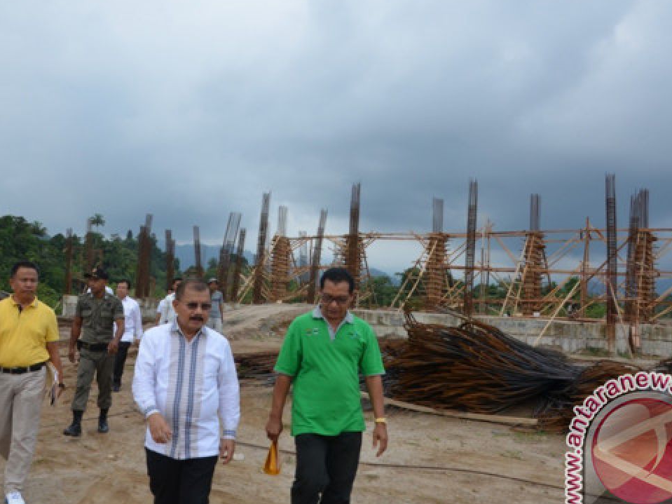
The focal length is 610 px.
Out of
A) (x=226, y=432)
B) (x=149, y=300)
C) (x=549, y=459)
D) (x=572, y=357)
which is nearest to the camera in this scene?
(x=226, y=432)

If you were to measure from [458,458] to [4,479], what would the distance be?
3.72 metres

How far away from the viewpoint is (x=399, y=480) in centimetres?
482

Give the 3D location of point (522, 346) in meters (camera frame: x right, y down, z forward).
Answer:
(2.35, 1.20, 7.88)

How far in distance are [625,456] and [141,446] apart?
14.0 ft

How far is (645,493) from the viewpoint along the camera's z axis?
4628 millimetres

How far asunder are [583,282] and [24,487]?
15546 mm

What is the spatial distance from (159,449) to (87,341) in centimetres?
352

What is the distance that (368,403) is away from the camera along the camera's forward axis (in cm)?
786

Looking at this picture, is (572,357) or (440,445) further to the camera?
(572,357)

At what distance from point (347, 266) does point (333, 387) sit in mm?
16414

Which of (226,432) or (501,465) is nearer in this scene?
(226,432)

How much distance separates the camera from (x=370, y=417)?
742cm

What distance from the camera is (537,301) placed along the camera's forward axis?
668 inches

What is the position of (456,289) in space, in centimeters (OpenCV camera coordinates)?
(414, 129, 2142)

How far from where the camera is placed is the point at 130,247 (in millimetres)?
48578

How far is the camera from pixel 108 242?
3534 centimetres

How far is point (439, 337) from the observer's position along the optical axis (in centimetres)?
779

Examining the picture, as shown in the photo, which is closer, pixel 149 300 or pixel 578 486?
pixel 578 486

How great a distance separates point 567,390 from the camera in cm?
707

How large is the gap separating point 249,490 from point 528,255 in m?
15.1

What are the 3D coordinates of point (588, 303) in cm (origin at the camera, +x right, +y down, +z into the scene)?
(652, 134, 1620)

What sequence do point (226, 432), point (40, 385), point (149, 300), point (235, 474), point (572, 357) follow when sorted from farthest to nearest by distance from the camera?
point (149, 300) → point (572, 357) → point (235, 474) → point (40, 385) → point (226, 432)
